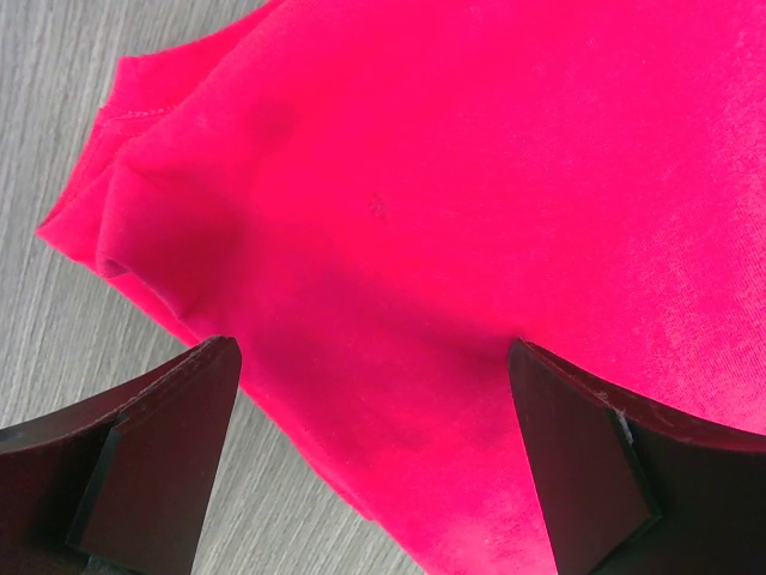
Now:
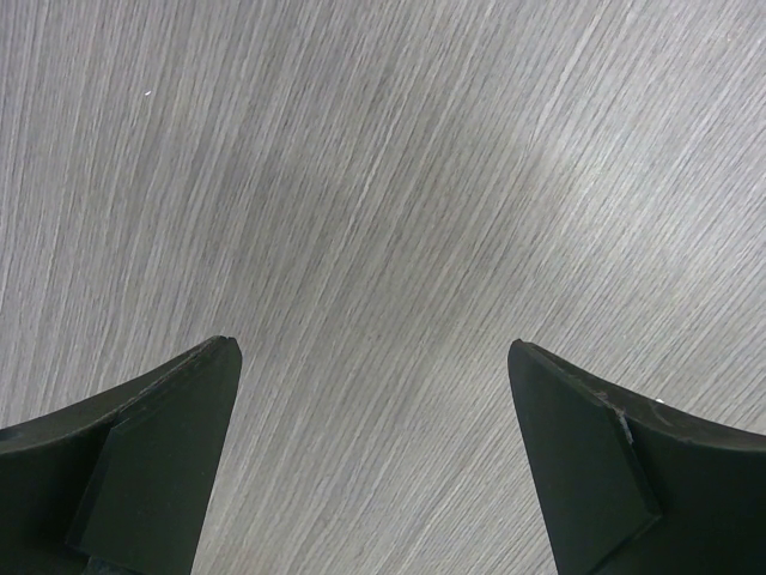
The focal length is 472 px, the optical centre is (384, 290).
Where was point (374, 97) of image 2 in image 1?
hidden
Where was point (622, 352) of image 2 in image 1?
hidden
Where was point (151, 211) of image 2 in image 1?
hidden
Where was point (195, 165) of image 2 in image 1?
hidden
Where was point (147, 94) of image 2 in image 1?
hidden
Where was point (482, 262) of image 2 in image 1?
hidden
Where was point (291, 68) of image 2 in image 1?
hidden
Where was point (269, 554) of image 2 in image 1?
out of view
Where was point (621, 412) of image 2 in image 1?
on the gripper
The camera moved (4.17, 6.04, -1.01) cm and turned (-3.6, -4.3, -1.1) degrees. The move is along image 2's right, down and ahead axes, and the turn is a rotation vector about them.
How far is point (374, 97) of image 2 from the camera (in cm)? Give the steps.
Match in image 1: hidden, so can't triangulate
Depth by eye ≈ 18.9 cm
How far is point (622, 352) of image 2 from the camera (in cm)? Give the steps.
Match in image 1: hidden, so can't triangulate
Depth by eye ≈ 20.4 cm
